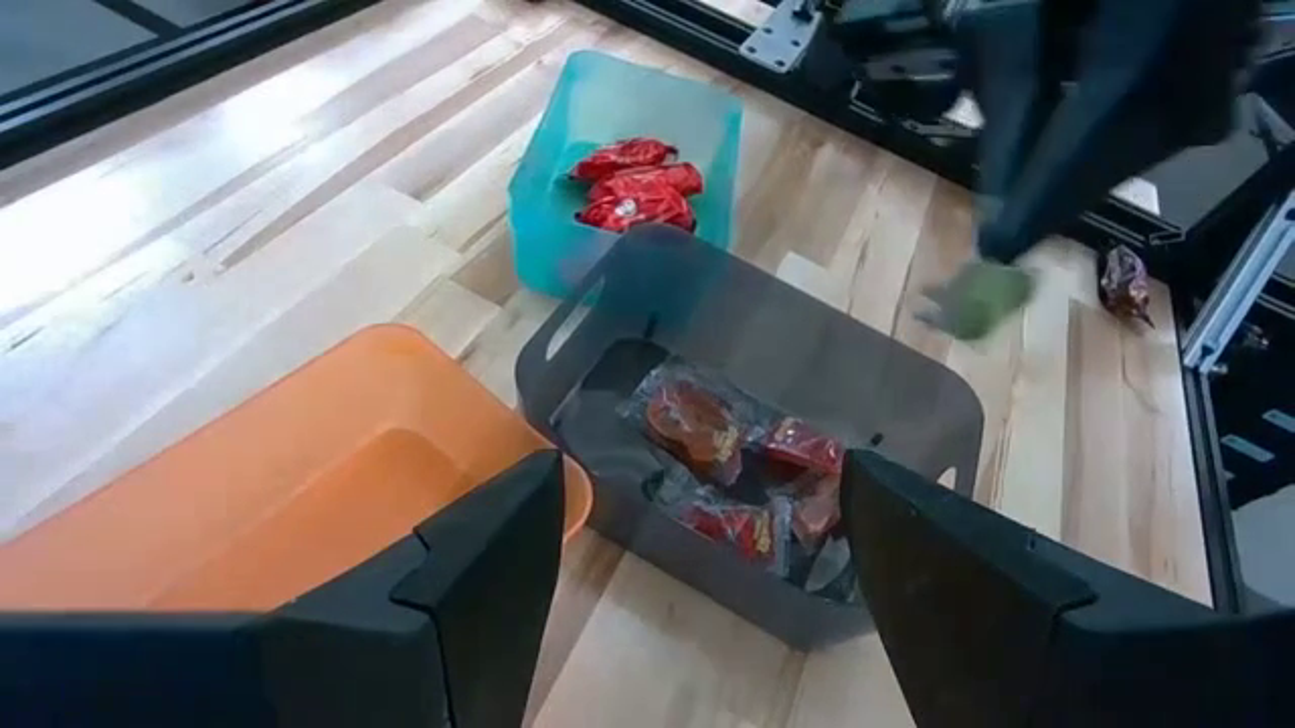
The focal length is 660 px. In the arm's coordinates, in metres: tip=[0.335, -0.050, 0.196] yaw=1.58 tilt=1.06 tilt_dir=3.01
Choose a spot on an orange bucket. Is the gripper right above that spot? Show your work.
Orange bucket: at (304, 486)
Going straight down, the gripper lands: below the picture
Gap right in the picture ≈ -0.126 m
Gap up in the picture ≈ 0.095 m
Picture right, in the arm's axes = (cos(yaw), sin(yaw)) = (cos(1.58), sin(1.58)) = (-0.009, 1.000)
Picture up, in the arm's axes = (-sin(yaw), cos(yaw)) = (-1.000, -0.009)
Move = gap right × picture right + gap up × picture up = -0.126 × (-0.009, 1.000) + 0.095 × (-1.000, -0.009) = (-0.094, -0.127) m
New position = tip + move = (0.335, -0.050) + (-0.094, -0.127) = (0.241, -0.177) m
Distance to move = √((-0.094)² + (-0.127)²) = 0.158 m
Lined up (within 0.02 m)? 0.158 ≥ 0.02, so no
